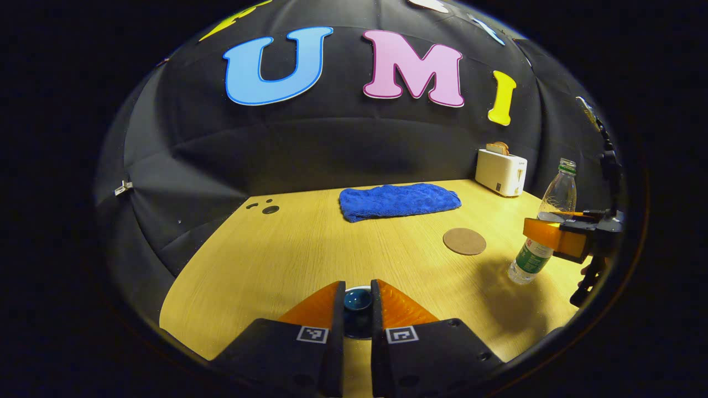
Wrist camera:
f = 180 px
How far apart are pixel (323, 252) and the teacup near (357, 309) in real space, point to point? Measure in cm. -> around 21.6 cm
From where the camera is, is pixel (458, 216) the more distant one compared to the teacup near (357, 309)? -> yes
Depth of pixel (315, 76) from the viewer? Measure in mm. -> around 356 mm
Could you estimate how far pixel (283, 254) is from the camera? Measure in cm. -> around 30.1 cm
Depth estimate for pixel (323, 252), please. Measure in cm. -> around 30.8 cm
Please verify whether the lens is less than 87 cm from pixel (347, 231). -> yes
